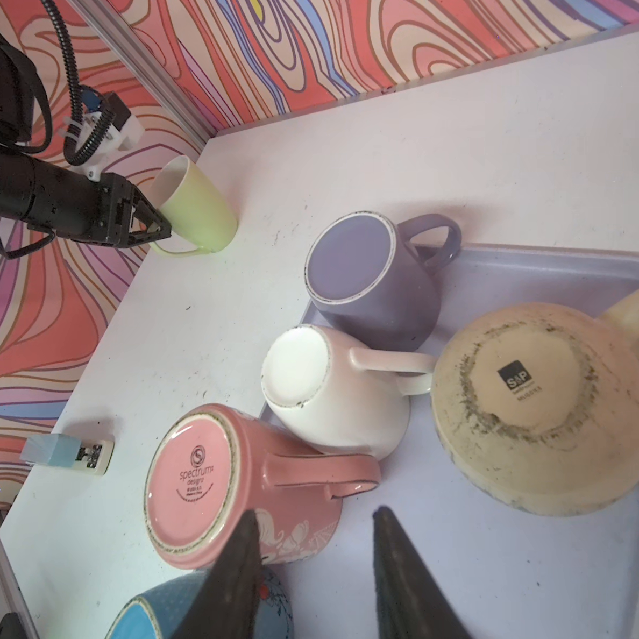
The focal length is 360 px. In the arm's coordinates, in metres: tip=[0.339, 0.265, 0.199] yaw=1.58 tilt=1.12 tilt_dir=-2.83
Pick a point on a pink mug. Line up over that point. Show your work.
Pink mug: at (199, 480)
Where the gripper would land: (457, 550)
Gap right in the picture: about -0.117 m
Gap up in the picture: about 0.033 m
Picture right, in the arm's axes = (cos(yaw), sin(yaw)) = (cos(1.58), sin(1.58)) = (-0.009, 1.000)
Picture up, in the arm's axes = (-sin(yaw), cos(yaw)) = (-1.000, -0.009)
Move = gap right * picture right + gap up * picture up = -0.117 * (-0.009, 1.000) + 0.033 * (-1.000, -0.009) = (-0.032, -0.117) m
Goal = tip + move = (0.339, 0.265) + (-0.032, -0.117) = (0.307, 0.148) m
Length of the move = sqrt((-0.032)^2 + (-0.117)^2) = 0.121 m
Lined up already (within 0.02 m)? 0.121 >= 0.02, so no
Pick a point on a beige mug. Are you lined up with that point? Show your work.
Beige mug: at (540, 407)
Where the gripper would land: (457, 550)
Gap right in the picture: about 0.064 m
Gap up in the picture: about 0.045 m
Picture right, in the arm's axes = (cos(yaw), sin(yaw)) = (cos(1.58), sin(1.58)) = (-0.009, 1.000)
Picture up, in the arm's axes = (-sin(yaw), cos(yaw)) = (-1.000, -0.009)
Move = gap right * picture right + gap up * picture up = 0.064 * (-0.009, 1.000) + 0.045 * (-1.000, -0.009) = (-0.046, 0.064) m
Goal = tip + move = (0.339, 0.265) + (-0.046, 0.064) = (0.293, 0.329) m
Length of the move = sqrt((-0.046)^2 + 0.064^2) = 0.079 m
Lined up (within 0.02 m)? 0.079 >= 0.02, so no
